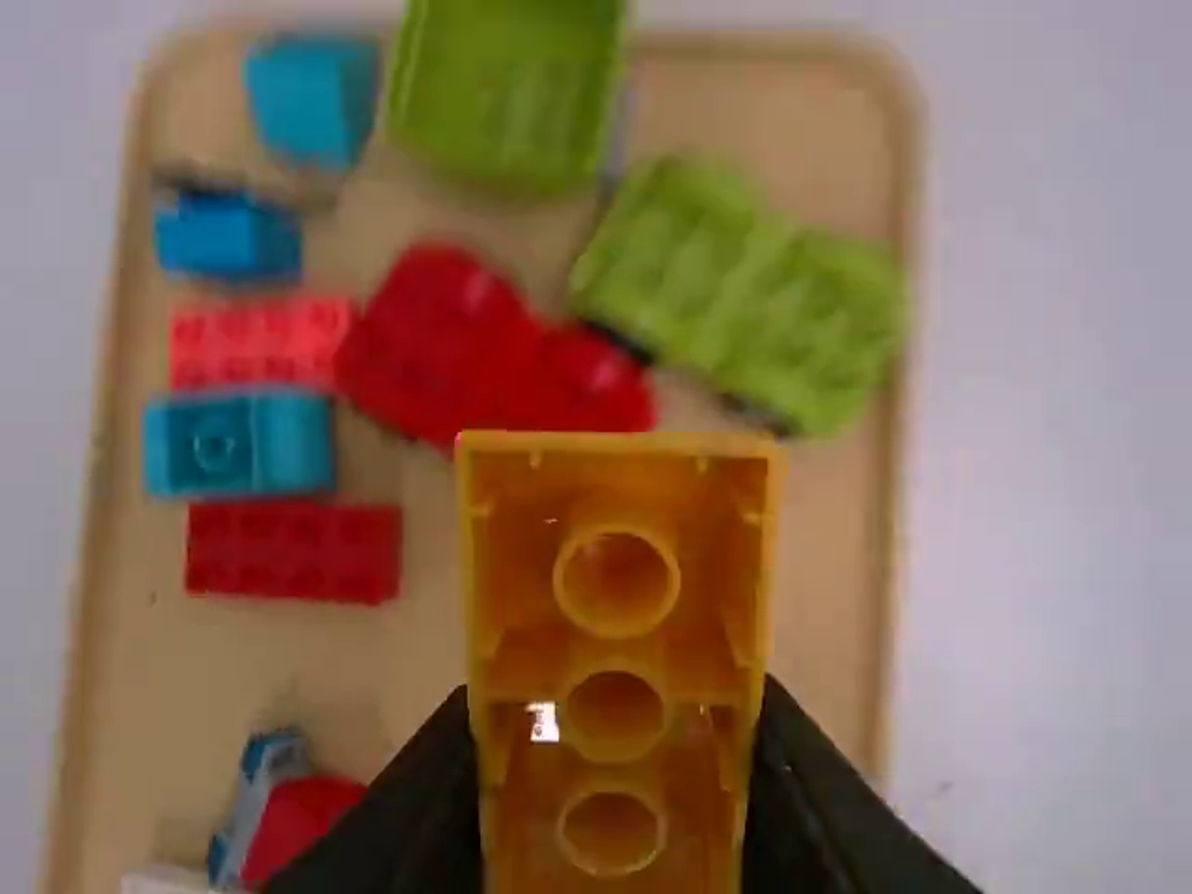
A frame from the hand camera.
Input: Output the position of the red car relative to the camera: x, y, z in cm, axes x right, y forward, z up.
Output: (-4.9, 21.8, 3.0)
